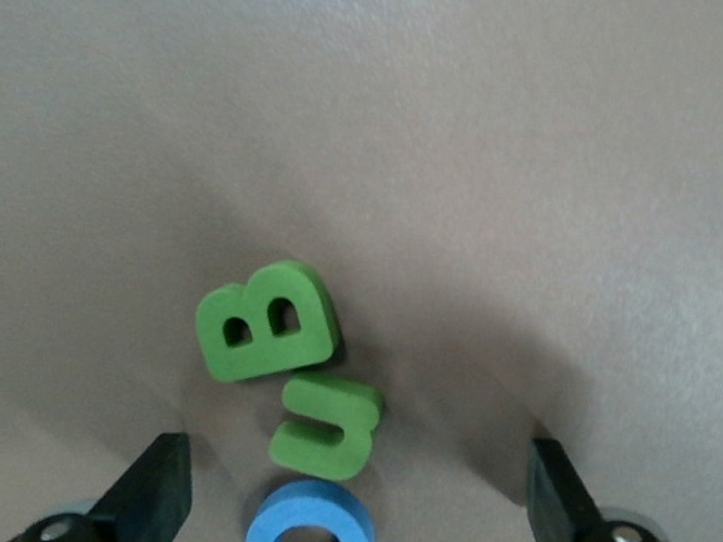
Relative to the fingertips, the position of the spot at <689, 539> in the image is lower.
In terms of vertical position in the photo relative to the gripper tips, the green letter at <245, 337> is further up.
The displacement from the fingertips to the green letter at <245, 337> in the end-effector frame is 0.03 m to the left, 0.04 m up and 0.02 m back.
